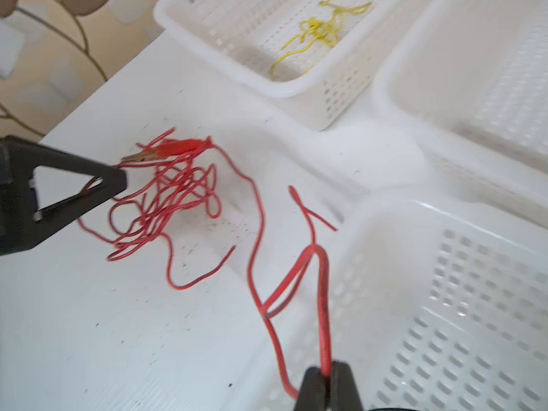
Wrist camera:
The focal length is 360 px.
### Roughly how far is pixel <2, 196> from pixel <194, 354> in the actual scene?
18.1 cm

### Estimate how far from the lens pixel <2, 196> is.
24.9 cm

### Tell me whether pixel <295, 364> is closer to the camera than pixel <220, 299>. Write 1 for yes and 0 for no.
1

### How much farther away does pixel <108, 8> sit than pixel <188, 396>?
29.6 cm

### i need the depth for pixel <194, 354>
33.2 cm

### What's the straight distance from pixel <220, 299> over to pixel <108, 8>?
51.7 cm

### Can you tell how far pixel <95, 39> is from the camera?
62.6 cm

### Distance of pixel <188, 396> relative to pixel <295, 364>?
15.4 cm

